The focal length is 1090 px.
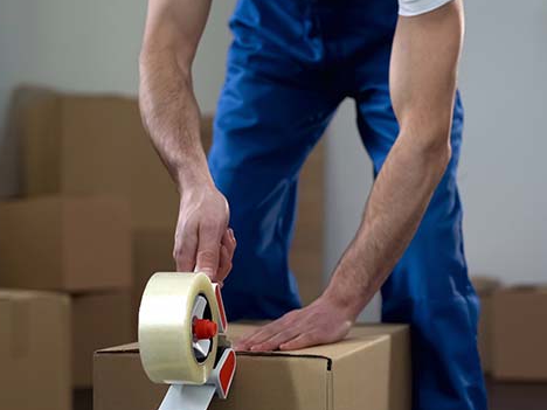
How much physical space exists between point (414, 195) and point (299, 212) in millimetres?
2707

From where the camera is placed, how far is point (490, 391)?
3490mm

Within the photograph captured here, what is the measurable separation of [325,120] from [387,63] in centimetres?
18

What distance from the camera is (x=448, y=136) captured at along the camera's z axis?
144 centimetres

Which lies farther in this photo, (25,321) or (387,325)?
(25,321)

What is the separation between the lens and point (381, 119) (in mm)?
1662

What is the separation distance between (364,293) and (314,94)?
442mm

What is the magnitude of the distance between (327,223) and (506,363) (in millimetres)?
975

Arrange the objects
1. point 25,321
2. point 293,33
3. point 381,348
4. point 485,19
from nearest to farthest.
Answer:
point 381,348 < point 293,33 < point 25,321 < point 485,19

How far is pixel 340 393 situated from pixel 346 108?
3365mm

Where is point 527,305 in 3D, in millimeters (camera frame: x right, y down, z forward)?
(874, 346, 3724)

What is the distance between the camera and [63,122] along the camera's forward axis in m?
3.48

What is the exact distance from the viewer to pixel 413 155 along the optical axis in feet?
4.65

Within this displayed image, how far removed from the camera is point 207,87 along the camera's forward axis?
419 cm

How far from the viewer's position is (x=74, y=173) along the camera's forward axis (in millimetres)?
3461

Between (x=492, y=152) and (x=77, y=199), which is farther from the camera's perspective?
(x=492, y=152)

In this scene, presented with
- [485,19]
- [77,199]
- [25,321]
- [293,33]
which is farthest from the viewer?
[485,19]

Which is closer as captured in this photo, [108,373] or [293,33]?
[108,373]

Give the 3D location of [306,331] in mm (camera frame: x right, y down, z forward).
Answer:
(39, 146, 1257)

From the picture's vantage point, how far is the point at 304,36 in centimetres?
167

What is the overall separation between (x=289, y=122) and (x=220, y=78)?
2.56 m

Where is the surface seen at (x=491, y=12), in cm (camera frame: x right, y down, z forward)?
(84, -74, 416)

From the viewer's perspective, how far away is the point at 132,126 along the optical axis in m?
3.58
